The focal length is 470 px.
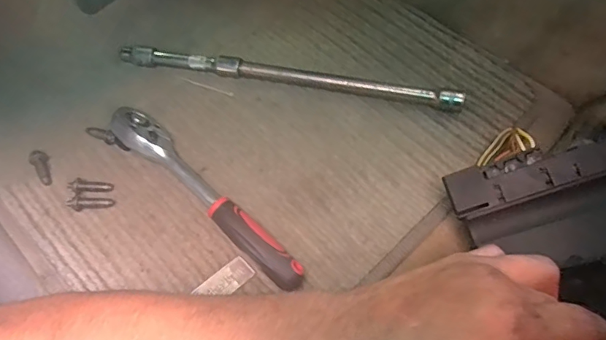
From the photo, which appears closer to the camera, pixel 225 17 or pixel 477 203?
pixel 477 203

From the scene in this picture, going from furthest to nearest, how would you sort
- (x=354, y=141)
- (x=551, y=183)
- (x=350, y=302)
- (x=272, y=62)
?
1. (x=272, y=62)
2. (x=354, y=141)
3. (x=551, y=183)
4. (x=350, y=302)

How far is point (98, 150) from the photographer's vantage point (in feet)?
1.569

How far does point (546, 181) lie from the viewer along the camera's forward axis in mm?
359

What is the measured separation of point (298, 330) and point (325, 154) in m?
0.255

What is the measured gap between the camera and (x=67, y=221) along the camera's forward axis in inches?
16.98

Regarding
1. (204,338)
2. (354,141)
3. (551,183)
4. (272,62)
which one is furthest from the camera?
(272,62)

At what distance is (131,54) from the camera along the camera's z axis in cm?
53.3

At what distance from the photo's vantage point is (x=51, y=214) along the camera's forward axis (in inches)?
17.18

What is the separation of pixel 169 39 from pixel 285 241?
31.0 centimetres

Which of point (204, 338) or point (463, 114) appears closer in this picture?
point (204, 338)

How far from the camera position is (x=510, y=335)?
0.215 metres

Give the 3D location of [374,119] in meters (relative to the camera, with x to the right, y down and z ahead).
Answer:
(0.074, -0.052, 0.489)

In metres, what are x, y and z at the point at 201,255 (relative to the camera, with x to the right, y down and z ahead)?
(-0.089, 0.076, 0.418)

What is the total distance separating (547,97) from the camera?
1.630 feet

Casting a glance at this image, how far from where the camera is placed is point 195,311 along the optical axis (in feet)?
0.773

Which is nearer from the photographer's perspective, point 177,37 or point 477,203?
point 477,203

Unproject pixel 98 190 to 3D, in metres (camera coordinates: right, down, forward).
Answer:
(-0.192, 0.019, 0.444)

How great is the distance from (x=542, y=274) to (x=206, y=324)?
0.185 metres

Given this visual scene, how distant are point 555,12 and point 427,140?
0.182 m

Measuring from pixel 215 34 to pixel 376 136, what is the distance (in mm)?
240

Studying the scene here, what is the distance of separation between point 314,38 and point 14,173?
34.1 centimetres

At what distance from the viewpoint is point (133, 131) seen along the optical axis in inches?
17.72
